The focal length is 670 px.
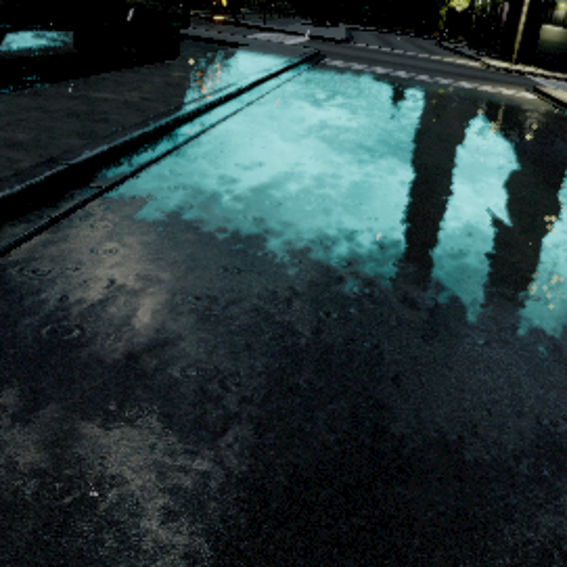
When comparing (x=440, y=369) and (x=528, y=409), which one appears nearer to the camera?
(x=528, y=409)

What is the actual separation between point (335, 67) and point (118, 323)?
2684 cm

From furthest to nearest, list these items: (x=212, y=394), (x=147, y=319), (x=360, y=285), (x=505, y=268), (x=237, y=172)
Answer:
(x=237, y=172)
(x=505, y=268)
(x=360, y=285)
(x=147, y=319)
(x=212, y=394)

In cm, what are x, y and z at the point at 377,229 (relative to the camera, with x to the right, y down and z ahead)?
(123, -69, 849)

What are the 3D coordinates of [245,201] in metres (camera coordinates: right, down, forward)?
(-0.44, -1.06, 8.95)

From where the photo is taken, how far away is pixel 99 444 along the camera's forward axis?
13.2ft

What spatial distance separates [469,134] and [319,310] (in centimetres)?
1259

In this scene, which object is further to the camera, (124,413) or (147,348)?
(147,348)

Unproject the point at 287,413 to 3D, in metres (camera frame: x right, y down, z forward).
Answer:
(0.05, 0.86, 4.46)

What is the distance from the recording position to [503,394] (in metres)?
4.90

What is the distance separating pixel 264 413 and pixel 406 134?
12.4 m

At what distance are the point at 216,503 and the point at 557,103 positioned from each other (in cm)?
2967

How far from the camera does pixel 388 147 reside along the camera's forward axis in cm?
1386

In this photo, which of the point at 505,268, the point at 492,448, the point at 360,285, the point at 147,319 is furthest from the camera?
the point at 505,268

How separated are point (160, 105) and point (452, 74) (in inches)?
1123

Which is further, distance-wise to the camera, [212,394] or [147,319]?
[147,319]

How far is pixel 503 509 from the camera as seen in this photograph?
369 centimetres

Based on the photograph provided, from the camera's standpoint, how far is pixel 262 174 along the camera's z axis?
1041cm

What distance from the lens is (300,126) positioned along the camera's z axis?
14.8 metres

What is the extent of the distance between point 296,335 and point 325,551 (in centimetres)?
237

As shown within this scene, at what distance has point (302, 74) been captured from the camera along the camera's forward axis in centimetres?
2541

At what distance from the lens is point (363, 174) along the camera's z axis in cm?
1124

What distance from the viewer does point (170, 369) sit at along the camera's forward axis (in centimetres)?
486
